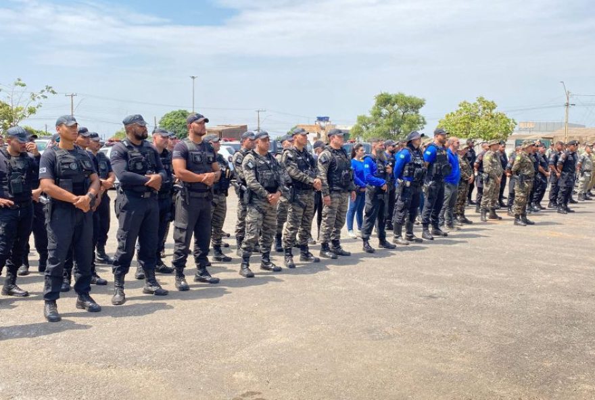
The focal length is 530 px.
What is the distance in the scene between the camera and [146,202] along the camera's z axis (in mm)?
5949

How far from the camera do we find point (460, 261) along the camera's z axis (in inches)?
319

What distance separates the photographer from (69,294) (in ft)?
20.2

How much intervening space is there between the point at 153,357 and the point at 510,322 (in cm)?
341

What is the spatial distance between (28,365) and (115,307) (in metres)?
1.57

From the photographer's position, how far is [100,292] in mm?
6316

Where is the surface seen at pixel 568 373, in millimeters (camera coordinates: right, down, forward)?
(2088, 1339, 4059)

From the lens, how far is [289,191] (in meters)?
7.46

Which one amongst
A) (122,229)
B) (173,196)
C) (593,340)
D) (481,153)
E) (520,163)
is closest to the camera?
(593,340)

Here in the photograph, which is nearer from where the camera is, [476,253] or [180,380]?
[180,380]

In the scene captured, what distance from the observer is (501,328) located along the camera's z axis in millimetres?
5062

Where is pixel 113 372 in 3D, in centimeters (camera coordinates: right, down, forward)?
(-140, 131, 400)

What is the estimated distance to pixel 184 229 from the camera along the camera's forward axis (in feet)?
21.0

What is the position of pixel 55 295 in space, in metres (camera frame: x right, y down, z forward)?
(-2.41, 0.95, 5.25)

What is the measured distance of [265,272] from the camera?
7309mm

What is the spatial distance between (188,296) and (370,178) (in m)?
4.15

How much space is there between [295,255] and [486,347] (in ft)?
14.3

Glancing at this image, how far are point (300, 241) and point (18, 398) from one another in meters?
4.87

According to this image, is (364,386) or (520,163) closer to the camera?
(364,386)

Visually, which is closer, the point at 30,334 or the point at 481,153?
the point at 30,334

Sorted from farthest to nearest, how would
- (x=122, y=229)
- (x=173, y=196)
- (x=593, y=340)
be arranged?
1. (x=173, y=196)
2. (x=122, y=229)
3. (x=593, y=340)

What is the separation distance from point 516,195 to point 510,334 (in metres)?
7.68

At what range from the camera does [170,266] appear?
7.74 metres
